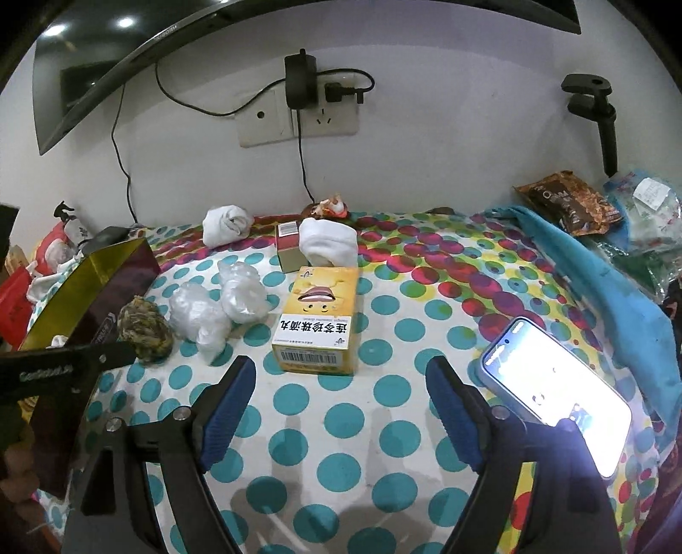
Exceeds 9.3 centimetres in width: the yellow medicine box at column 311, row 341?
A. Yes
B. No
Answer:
B
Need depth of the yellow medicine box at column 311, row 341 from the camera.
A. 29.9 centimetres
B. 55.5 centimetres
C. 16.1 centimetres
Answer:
C
